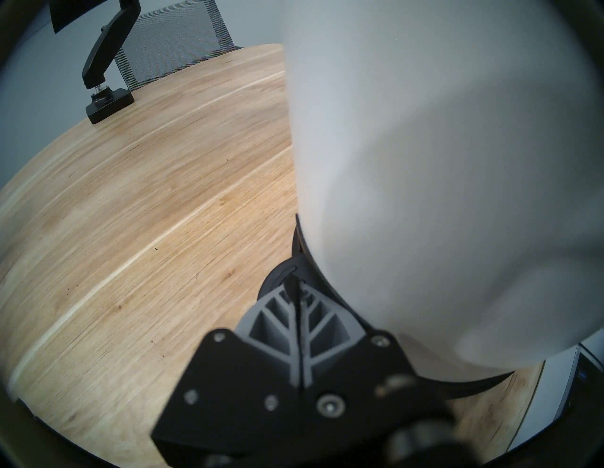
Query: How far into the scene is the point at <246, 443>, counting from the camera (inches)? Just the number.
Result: 1.6
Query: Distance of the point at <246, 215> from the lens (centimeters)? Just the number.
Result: 18.6
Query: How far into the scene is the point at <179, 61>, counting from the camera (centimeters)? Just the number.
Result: 75.3
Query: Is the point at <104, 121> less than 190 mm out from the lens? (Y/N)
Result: N
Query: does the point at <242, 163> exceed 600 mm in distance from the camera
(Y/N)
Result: N
